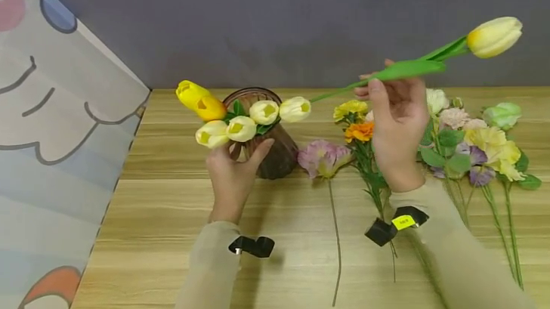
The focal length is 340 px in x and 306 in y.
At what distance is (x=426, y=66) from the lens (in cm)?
28.7

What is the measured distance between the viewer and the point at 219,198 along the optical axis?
535 mm

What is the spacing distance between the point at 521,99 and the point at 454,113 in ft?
0.652

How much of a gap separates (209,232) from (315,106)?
36.7 centimetres

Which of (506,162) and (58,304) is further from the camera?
(58,304)

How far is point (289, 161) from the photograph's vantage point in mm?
660

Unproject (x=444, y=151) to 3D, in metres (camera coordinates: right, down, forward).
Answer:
(0.318, -0.003, 0.604)

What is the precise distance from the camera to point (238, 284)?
618 millimetres

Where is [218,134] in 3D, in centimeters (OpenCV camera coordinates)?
(-6.1, -2.6, 39.9)

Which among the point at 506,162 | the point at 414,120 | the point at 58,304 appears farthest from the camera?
the point at 58,304

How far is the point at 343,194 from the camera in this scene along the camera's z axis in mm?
647

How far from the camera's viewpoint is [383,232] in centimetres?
38.7

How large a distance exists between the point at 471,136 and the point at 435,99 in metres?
0.103

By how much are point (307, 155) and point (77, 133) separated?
387 mm

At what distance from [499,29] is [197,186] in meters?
0.628

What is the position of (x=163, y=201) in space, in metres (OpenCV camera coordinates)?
(-0.207, 0.096, 0.724)

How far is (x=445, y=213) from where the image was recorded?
36.0 centimetres

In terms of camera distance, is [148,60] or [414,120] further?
[148,60]

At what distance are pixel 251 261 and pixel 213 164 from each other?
0.708ft

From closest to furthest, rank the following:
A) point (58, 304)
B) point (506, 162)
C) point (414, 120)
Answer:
point (414, 120) < point (506, 162) < point (58, 304)

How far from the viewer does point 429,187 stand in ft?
1.206

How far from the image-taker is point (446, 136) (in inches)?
23.62
